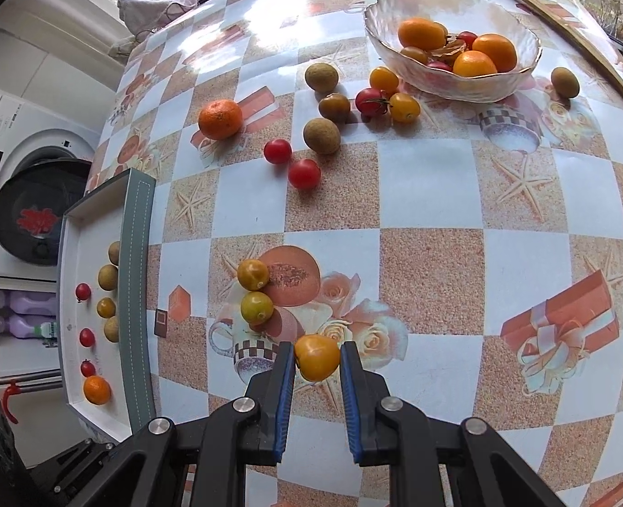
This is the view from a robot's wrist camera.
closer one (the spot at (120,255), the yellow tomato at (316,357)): The yellow tomato at (316,357).
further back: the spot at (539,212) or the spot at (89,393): The spot at (89,393).
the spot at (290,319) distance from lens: 184 mm.
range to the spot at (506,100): 150 mm.
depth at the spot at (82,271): 303 mm.
